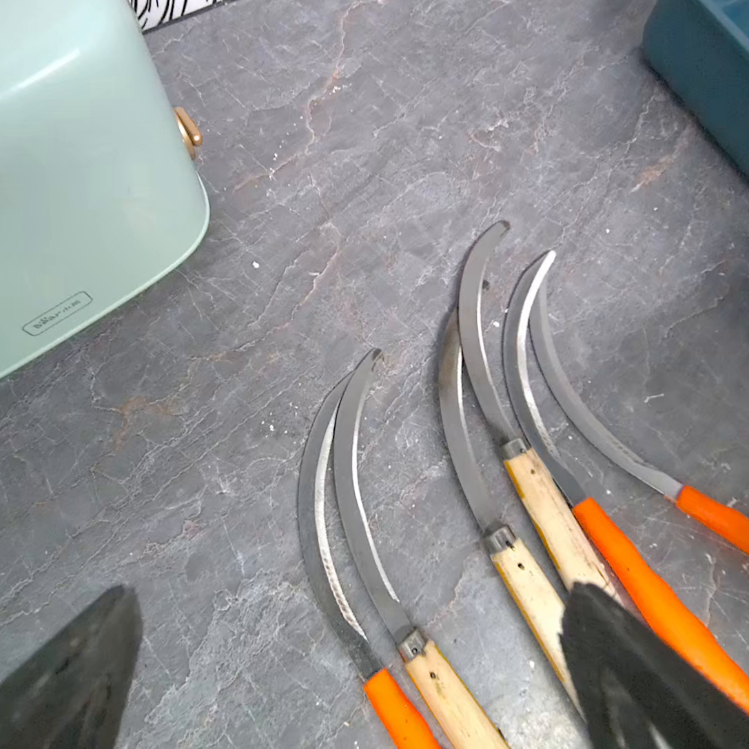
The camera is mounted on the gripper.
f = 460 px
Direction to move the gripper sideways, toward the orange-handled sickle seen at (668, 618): right.
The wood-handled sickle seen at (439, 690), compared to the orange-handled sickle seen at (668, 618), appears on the left side in the image.
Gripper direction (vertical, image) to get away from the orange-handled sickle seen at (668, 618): up.
